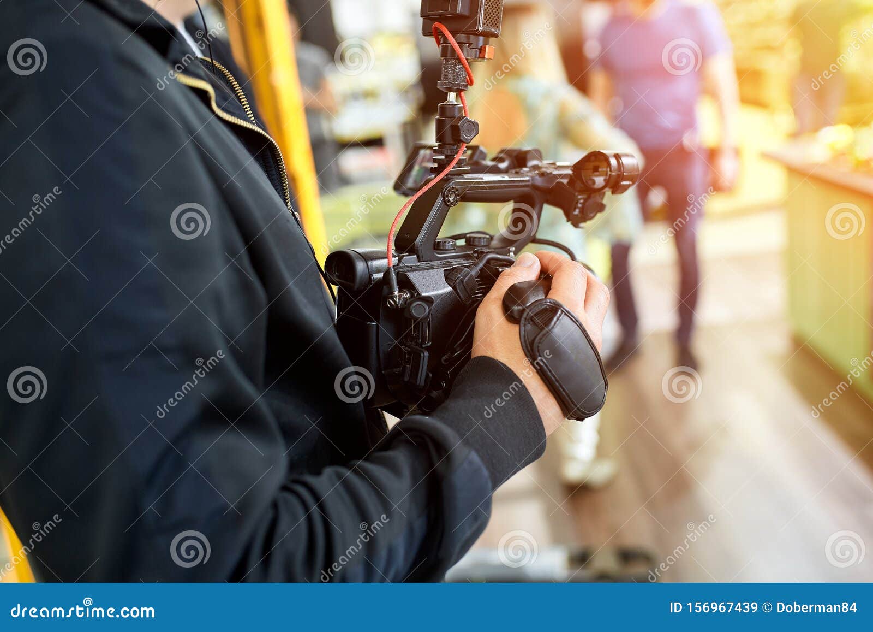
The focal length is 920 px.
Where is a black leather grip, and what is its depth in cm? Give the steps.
Position in the image: (564, 358)
Edge pixels: (534, 302), (595, 414)
Size in the image = sqrt((595 - 534)^2 + (414 - 302)^2) = 128 px
Real size ≈ 11.4 cm
Distance = focal length * real size / size in the image = 920 * 11.4 / 128 = 81.9 cm
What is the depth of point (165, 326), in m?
0.698
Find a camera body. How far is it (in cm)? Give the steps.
Position in the image: (454, 264)
Edge pixels: (354, 364), (598, 151)
Size in the image = sqrt((598 - 354)^2 + (364 - 151)^2) = 324 px
Real size ≈ 31.6 cm
Distance = focal length * real size / size in the image = 920 * 31.6 / 324 = 89.7 cm
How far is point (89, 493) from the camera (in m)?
0.705
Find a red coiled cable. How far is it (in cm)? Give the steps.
Position in the image: (456, 157)
Edge pixels: (392, 266), (456, 41)
Size in the image = sqrt((456 - 392)^2 + (266 - 41)^2) = 234 px
Real size ≈ 22.9 cm
Distance = focal length * real size / size in the image = 920 * 22.9 / 234 = 90.0 cm
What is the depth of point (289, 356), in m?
0.811
